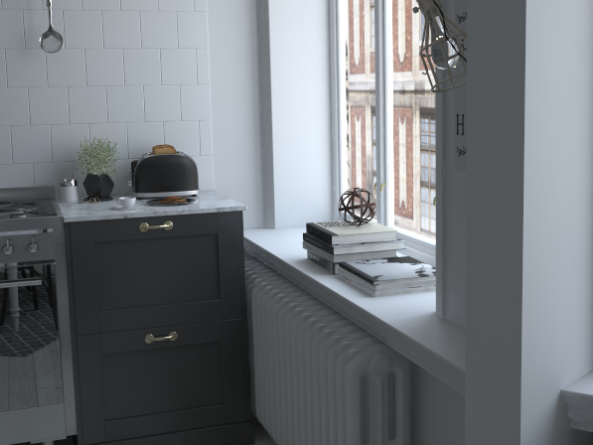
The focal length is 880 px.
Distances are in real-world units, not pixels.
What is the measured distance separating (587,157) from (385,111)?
5.89 ft

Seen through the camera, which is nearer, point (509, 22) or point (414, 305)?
point (509, 22)

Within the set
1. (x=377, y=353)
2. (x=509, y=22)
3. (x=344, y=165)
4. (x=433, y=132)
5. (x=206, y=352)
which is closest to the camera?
(x=509, y=22)

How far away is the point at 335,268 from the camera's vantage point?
3.19m

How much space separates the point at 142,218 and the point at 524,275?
2.07 metres

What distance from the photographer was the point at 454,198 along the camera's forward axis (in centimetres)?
245

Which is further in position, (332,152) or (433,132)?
(332,152)

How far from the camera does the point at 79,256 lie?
347 cm

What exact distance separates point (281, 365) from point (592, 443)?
4.82 ft

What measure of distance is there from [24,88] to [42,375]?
1.27 meters

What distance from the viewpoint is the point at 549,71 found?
5.80 feet

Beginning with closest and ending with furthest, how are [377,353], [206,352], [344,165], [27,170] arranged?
[377,353] → [206,352] → [27,170] → [344,165]

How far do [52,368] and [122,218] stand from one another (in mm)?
650

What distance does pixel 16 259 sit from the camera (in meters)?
3.41

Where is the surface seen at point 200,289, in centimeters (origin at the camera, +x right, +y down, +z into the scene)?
(-40, 28, 365)

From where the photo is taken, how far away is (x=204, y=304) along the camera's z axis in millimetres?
3654

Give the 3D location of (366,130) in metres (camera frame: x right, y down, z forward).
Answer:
(0.31, -0.41, 3.96)

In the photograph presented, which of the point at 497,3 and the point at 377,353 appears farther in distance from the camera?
the point at 377,353

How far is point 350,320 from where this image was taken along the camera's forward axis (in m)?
2.99

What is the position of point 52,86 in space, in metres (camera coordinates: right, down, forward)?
(-1.08, -0.60, 3.95)

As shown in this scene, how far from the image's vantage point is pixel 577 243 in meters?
1.94

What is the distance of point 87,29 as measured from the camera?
396 centimetres

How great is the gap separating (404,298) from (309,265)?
639 millimetres
